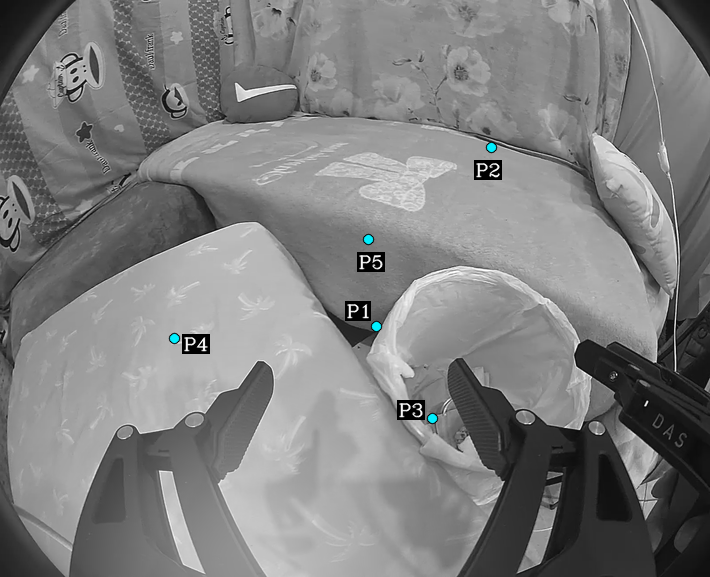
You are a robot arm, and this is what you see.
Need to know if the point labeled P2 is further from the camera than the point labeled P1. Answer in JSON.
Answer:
{"estimate": true}
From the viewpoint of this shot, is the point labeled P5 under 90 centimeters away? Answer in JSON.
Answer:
{"estimate": true}
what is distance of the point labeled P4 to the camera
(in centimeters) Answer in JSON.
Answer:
{"estimate_cm": 26.2}
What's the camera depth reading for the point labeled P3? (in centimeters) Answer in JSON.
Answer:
{"estimate_cm": 36.7}
